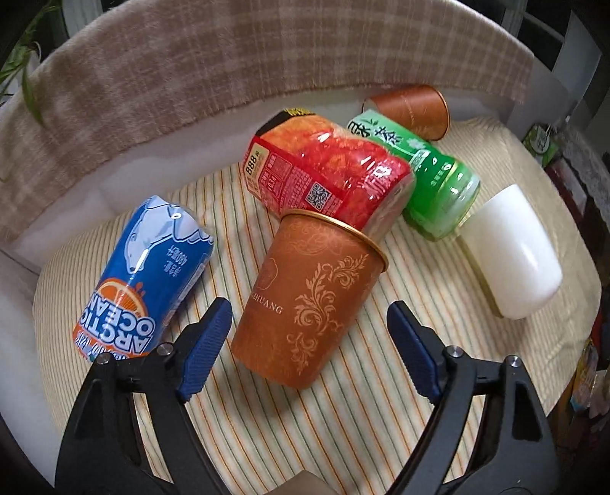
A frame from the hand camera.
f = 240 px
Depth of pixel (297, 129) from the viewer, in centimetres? 13.4 cm
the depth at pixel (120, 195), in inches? 7.6 in
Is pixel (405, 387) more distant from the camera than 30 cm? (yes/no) No
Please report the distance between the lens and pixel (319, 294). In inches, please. 4.3 in
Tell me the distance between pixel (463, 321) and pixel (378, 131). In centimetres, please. 17.3 cm
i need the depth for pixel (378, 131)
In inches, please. 6.7 in
